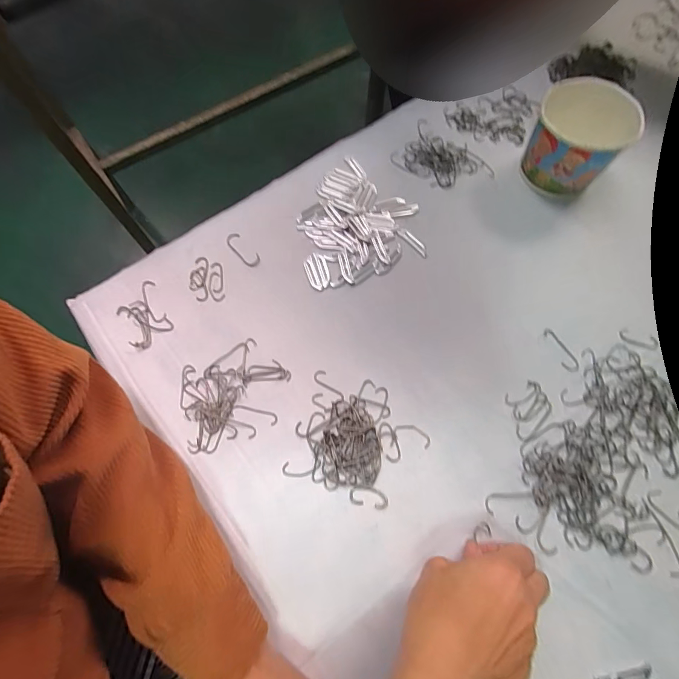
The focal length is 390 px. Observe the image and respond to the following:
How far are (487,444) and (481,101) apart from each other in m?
0.409

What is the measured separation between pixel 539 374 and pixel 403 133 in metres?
0.312

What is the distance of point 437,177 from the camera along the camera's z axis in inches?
17.51

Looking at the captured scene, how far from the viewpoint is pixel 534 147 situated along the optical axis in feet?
1.348

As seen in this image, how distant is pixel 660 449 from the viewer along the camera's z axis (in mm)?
338

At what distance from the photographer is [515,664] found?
23.0 cm

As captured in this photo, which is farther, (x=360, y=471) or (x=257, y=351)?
(x=257, y=351)

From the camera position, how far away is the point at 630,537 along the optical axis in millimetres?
314

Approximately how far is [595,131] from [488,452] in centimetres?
31.4

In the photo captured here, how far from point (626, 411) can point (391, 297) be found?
0.233 m

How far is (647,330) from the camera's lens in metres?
0.377

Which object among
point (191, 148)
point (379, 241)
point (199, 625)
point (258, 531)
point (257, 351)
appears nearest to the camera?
point (199, 625)

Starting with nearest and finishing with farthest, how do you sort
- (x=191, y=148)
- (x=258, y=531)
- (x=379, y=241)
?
(x=258, y=531) → (x=379, y=241) → (x=191, y=148)

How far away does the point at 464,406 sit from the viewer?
35.6 cm

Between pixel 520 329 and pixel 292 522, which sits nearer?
pixel 292 522

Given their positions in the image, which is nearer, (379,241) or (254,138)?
(379,241)

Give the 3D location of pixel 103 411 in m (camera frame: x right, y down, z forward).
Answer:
(-0.179, 0.054, 0.300)

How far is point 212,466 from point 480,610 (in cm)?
22.6

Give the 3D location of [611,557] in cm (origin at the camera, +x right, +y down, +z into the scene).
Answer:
(21.3, 17.1, 31.0)

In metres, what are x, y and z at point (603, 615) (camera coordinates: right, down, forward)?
(0.198, 0.208, 0.297)

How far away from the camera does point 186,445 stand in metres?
0.346

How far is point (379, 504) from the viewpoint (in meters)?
0.328

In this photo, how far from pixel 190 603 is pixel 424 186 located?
0.435 metres
